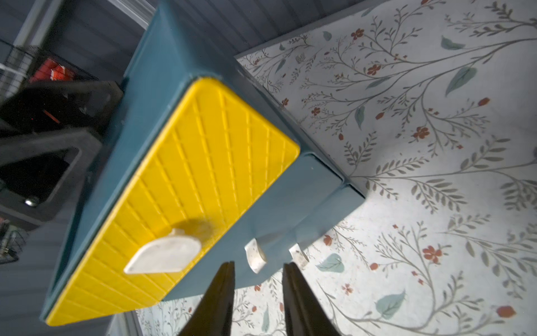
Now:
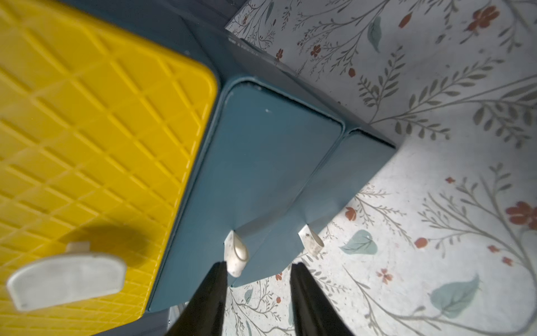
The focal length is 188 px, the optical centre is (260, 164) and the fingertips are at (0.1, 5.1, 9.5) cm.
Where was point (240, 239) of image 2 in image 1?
[259, 246]
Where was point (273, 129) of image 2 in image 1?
[311, 179]
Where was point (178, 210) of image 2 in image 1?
[239, 217]
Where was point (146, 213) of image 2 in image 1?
[224, 216]
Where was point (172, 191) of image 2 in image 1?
[246, 205]
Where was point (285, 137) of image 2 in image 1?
[315, 184]
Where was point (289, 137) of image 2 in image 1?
[316, 185]
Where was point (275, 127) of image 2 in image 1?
[313, 178]
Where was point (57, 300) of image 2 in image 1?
[148, 269]
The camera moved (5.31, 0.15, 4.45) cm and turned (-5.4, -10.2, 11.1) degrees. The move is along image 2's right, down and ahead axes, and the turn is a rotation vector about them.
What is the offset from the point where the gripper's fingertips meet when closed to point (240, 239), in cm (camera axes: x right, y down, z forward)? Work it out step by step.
Match in image 1: (259, 246)
Lens distortion: small
With the camera's turn undone = (259, 246) rotated by (5.4, 10.2, -11.1) degrees = (306, 223)
Parallax in x = 306 - 240 = 66 px
Pixels from centre = 306 - 260 = 46 px
Depth = (focal length × move right - pixels from centre × move ahead) / parallax = (188 × 5.31 - 46 × 4.45) / 66 = (998.28 - 204.7) / 66 = 793.58 / 66 = 12.0 cm
Right of the camera ≈ -1.3 cm
Down from the camera ≈ 4.5 cm
Offset = (right, down, depth) - fingertips = (-1.3, 4.5, 12.0) - (0.1, 5.1, 9.5) = (-1.4, -0.6, 2.5) cm
Between the fingers? no
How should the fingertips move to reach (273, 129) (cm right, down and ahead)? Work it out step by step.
Match in image 1: (311, 179)
Lens distortion: small
With the camera's turn undone = (311, 179) rotated by (5.4, 10.2, -11.1) degrees = (349, 148)
Parallax in x = 349 - 273 = 76 px
Pixels from centre = 349 - 260 = 89 px
Depth = (focal length × move right - pixels from centre × move ahead) / parallax = (188 × 5.31 - 89 × 4.45) / 76 = (998.28 - 396.05) / 76 = 602.23 / 76 = 7.9 cm
Right of the camera = (x - centre x) × depth / focal length = (273 - 260) × 7.9 / 188 = 0.5 cm
Down from the camera = (y - centre y) × depth / focal length = (129 - 164) × 7.9 / 188 = -1.5 cm
Offset = (right, down, depth) - fingertips = (0.5, -1.5, 7.9) - (0.1, 5.1, 9.5) = (0.4, -6.6, -1.6) cm
Between the fingers? no
